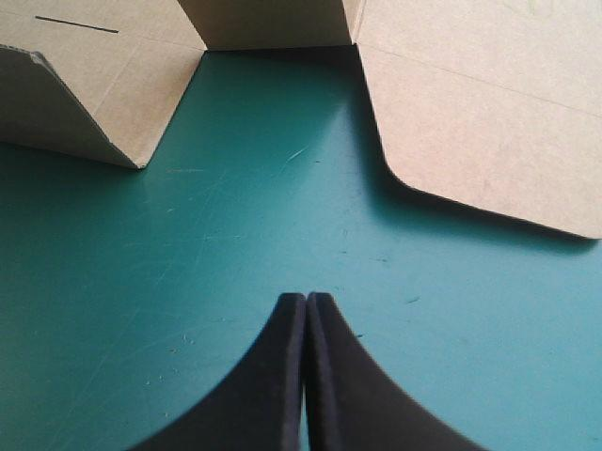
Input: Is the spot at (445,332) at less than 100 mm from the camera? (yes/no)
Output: No
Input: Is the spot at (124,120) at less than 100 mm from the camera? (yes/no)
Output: No
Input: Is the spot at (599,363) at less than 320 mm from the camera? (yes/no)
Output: Yes
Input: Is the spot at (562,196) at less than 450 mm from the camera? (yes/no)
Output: Yes
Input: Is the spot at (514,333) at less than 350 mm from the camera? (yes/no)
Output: Yes
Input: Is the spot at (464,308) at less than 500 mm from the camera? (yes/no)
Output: Yes
